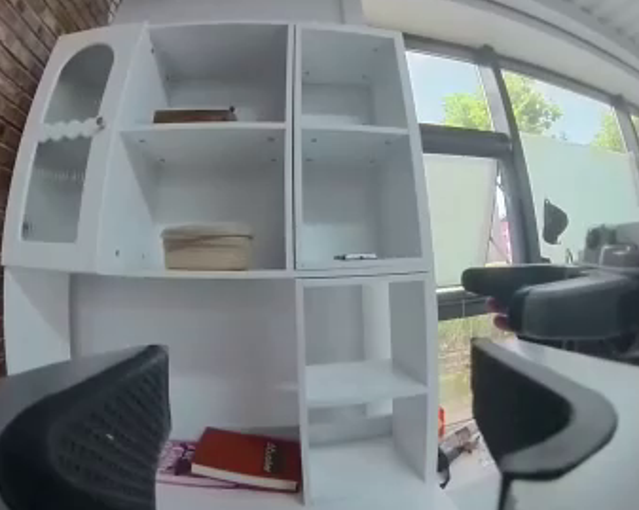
the beige box seen at x=209, y=247 distance from viewpoint: 58.7 cm.
the spot at x=338, y=82 observed depth: 83.3 cm.
distance camera to the spot at x=211, y=382: 81.6 cm.
d(the spot at x=211, y=382, the beige box seen at x=209, y=247): 46.9 cm.
the spot at x=564, y=19 z-depth: 108.1 cm.
the spot at x=484, y=251 depth from viewpoint: 131.4 cm.
the spot at x=234, y=146 camera depth: 66.5 cm.
the spot at x=230, y=474 depth: 56.2 cm.
